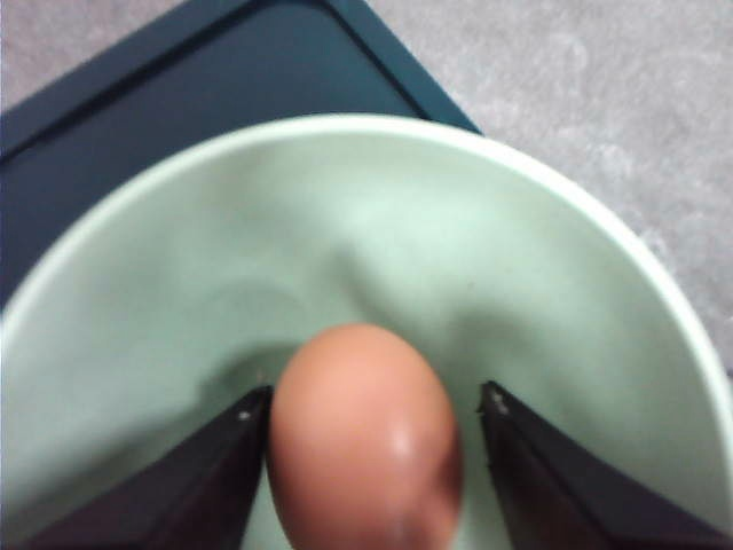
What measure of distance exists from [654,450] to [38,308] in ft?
0.392

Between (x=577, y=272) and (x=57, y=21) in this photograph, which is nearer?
(x=577, y=272)

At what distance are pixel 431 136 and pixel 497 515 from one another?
0.097 metres

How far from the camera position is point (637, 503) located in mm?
77

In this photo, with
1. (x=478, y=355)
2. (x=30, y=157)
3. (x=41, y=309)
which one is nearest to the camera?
(x=41, y=309)

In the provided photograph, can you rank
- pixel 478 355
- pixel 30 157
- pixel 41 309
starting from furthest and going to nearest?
pixel 30 157, pixel 478 355, pixel 41 309

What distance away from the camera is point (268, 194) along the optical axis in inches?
4.37

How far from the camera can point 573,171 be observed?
17.3cm

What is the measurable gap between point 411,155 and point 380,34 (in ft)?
0.277

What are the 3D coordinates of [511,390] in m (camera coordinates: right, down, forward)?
(0.034, 0.030, 0.135)

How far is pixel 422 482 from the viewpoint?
3.93 inches

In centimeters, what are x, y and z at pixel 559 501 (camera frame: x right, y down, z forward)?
(2.8, 3.6, 8.3)

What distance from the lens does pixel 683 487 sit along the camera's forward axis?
99mm

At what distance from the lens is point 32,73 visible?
6.67 inches

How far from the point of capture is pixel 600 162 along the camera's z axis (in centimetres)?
17.5

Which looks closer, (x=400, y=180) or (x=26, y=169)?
(x=400, y=180)

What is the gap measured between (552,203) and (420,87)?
0.269 feet

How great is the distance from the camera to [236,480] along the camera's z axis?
0.328 ft

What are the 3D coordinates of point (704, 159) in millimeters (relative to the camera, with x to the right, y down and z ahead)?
(110, -39, 177)

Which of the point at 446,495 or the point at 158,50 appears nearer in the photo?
the point at 446,495

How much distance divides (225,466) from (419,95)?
0.126m

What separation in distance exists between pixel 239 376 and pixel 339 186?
0.199 feet

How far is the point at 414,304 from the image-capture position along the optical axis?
141 mm
